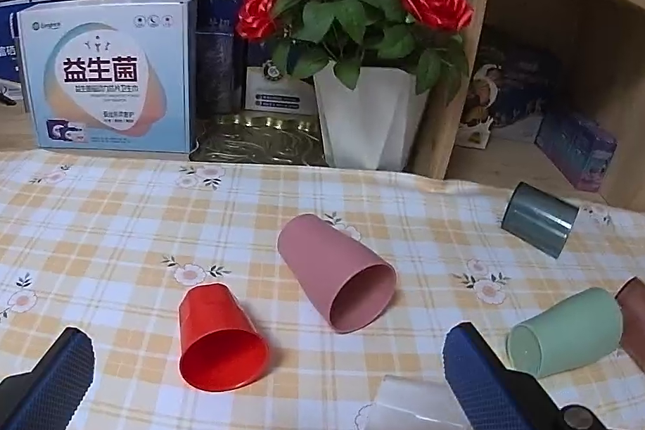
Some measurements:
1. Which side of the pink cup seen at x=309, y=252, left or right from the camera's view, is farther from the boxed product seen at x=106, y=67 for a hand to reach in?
right
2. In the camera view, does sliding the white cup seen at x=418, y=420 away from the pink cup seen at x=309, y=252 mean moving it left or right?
right
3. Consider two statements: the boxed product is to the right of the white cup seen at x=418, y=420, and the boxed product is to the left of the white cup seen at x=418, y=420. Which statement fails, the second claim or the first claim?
the first claim
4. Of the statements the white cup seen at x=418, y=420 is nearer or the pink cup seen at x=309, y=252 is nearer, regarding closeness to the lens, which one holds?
the white cup is nearer
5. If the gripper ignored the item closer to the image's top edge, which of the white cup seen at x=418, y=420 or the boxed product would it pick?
the white cup
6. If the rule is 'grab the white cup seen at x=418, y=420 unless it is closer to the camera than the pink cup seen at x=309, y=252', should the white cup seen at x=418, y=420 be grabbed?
no
